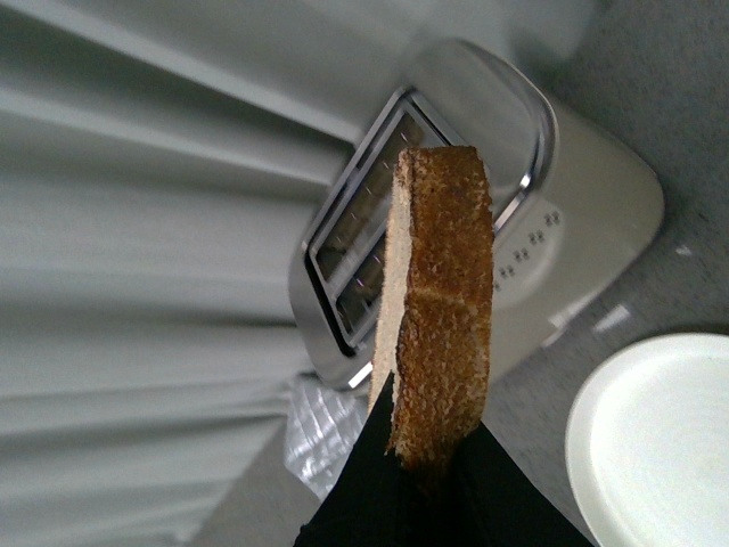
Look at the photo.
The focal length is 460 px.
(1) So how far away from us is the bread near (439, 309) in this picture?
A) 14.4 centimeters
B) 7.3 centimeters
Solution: B
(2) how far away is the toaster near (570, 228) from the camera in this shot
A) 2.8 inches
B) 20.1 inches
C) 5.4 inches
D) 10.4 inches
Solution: D
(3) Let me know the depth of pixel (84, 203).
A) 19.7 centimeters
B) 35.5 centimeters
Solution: B
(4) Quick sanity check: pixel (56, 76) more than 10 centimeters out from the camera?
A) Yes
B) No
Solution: A
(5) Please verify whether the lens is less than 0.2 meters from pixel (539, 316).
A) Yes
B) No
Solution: B
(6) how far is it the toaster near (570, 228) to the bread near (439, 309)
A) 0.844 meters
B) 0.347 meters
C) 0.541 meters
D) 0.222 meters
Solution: D
